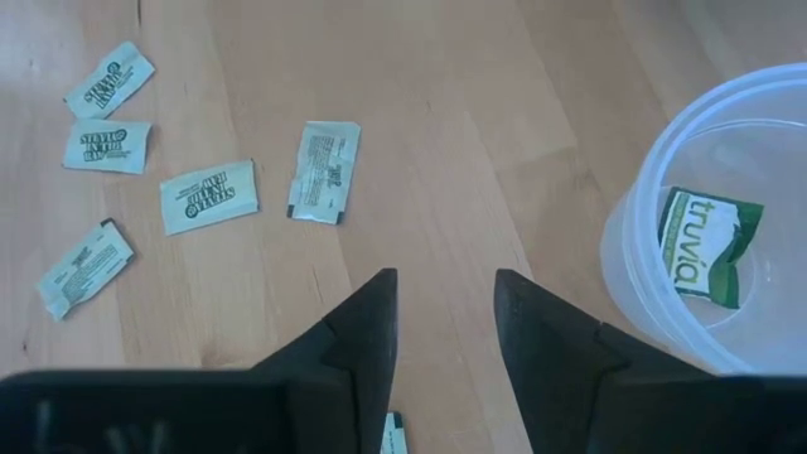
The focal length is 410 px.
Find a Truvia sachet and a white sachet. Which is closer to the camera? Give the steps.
Truvia sachet: pixel (708, 227), depth ≈ 19.6 cm
White sachet: pixel (105, 143), depth ≈ 26.9 cm
Comparison: 19.6 < 26.9
Closer to the camera: Truvia sachet
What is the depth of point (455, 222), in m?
0.223
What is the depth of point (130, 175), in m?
0.261
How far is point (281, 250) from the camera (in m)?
0.235
